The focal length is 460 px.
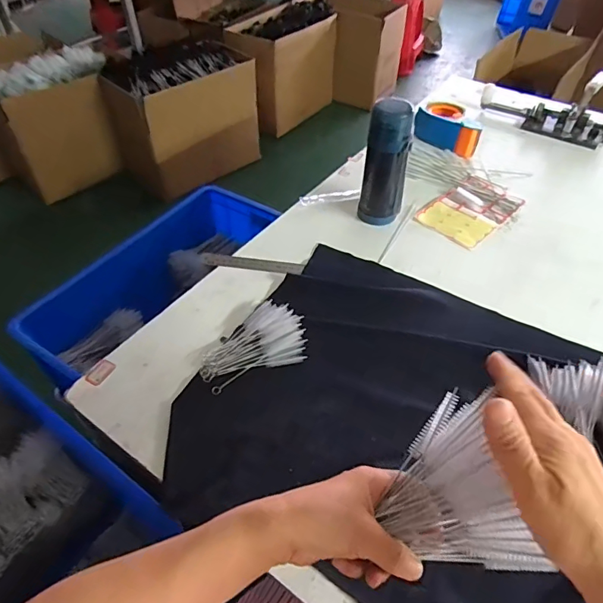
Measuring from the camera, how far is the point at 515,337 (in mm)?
621

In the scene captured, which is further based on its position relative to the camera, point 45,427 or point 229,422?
point 45,427

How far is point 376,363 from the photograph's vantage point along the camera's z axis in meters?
0.658

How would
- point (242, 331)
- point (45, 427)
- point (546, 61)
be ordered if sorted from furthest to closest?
1. point (546, 61)
2. point (45, 427)
3. point (242, 331)

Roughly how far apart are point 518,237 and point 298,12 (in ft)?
5.065

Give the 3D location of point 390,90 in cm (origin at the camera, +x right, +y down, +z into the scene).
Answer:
(41.2, -98.0, 213.3)

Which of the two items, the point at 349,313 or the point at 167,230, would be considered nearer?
the point at 349,313

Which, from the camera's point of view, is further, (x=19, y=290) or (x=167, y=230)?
(x=19, y=290)

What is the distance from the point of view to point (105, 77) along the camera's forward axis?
1.367 m

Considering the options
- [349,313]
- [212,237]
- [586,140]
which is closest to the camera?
[349,313]

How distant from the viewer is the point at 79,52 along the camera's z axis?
1.522m

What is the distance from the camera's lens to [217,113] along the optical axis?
5.136 feet

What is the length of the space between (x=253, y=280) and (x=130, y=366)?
209 mm

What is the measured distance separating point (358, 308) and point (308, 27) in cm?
151.3

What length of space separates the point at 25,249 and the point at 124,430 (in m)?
1.667

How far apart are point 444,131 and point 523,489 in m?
0.800

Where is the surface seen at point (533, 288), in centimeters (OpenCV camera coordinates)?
(34.7, -1.9, 68.8)

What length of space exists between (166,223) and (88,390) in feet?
1.936

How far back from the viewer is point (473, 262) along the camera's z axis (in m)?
0.720

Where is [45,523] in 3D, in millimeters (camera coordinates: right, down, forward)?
(-415, 360, 747)

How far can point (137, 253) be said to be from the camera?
1028 millimetres

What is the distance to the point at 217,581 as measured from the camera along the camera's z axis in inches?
12.37

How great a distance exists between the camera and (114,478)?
0.798 m
